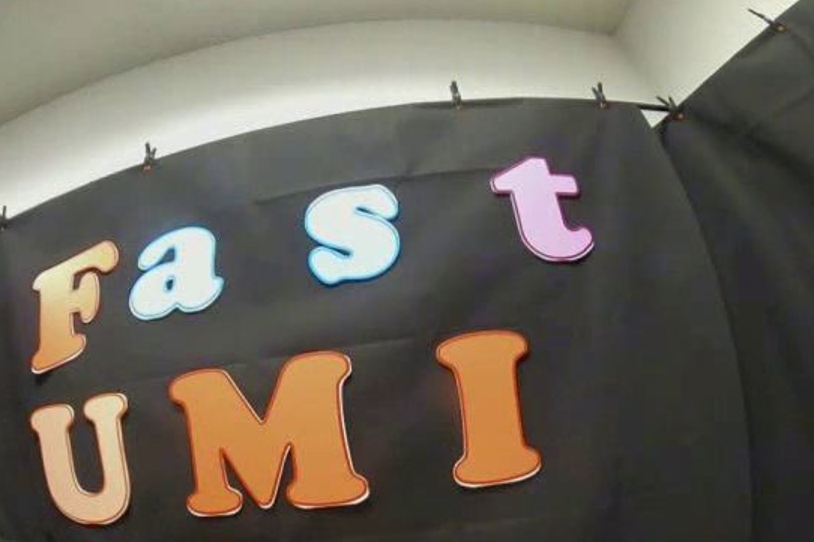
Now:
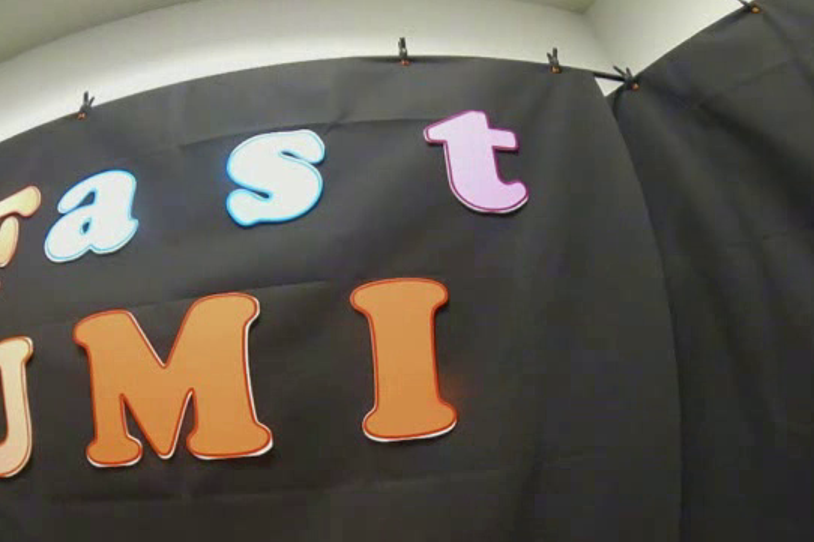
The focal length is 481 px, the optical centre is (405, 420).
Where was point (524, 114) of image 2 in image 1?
[581, 156]
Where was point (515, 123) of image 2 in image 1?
[574, 167]
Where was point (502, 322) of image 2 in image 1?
[579, 367]
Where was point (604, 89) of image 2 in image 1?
[651, 121]
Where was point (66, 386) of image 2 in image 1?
[164, 441]
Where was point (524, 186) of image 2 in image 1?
[589, 232]
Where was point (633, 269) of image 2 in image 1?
[696, 307]
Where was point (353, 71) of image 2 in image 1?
[413, 119]
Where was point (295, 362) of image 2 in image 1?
[388, 416]
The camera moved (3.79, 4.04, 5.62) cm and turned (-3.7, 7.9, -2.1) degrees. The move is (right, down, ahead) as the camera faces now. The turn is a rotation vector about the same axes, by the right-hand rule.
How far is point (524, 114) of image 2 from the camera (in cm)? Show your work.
In image 1: (581, 156)
Lens distortion: too large to triangulate
Estimated depth ≈ 82.8 cm
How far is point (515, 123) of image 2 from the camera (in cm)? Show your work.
In image 1: (574, 167)
Lens distortion: too large to triangulate
Estimated depth ≈ 82.6 cm
